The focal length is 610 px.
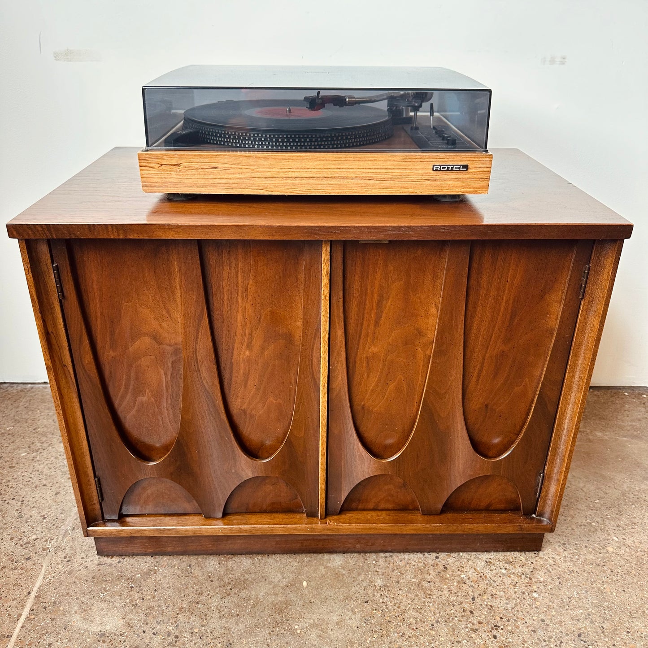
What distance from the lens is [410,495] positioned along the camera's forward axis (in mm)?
1295

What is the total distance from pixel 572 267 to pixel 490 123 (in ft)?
2.27

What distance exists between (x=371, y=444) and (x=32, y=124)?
119cm

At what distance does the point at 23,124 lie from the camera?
159 cm

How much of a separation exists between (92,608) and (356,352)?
72 cm

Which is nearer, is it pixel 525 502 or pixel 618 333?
pixel 525 502

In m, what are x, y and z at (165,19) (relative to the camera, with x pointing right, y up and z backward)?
(-0.38, 0.73, -1.48)

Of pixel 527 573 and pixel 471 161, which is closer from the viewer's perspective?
pixel 471 161

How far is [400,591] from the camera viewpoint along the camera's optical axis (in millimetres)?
1250

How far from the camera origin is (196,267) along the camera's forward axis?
106 cm

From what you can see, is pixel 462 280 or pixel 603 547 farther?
pixel 603 547

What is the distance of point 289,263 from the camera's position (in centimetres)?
107

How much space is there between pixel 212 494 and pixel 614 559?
0.88 meters

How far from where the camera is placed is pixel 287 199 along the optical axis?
114 cm

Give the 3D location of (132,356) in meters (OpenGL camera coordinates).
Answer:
(-0.35, -0.06, -1.14)

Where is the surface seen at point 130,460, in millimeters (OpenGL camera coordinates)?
(-383, -271, -1215)

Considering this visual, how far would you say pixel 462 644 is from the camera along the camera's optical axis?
1143 millimetres

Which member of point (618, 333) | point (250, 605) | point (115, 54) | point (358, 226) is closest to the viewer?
point (358, 226)

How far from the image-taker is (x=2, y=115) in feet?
5.17

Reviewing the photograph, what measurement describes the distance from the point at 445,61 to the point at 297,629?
1.35 meters

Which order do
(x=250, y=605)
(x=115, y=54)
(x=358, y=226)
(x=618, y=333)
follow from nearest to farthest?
(x=358, y=226)
(x=250, y=605)
(x=115, y=54)
(x=618, y=333)

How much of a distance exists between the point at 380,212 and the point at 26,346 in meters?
1.29

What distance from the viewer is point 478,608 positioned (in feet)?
3.99
